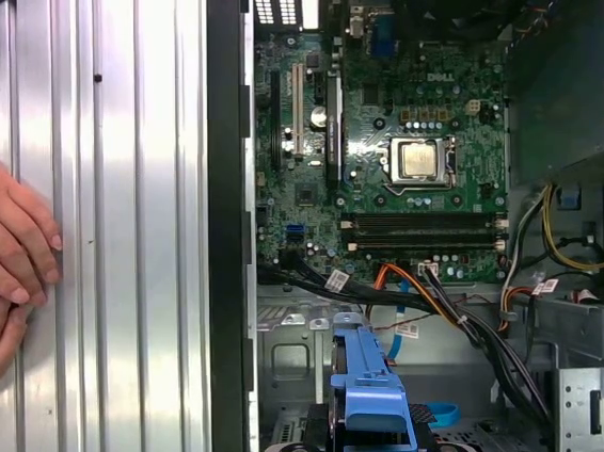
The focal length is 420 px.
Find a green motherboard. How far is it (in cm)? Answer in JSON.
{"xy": [416, 196], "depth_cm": 41.3}
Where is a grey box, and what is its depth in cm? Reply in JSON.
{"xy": [577, 130], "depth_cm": 31.3}
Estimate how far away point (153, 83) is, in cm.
42.0
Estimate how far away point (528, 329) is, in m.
0.352
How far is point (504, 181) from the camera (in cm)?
41.9
